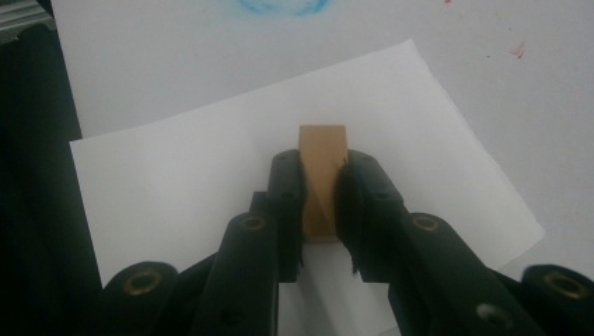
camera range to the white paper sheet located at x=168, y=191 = 0.111 metres
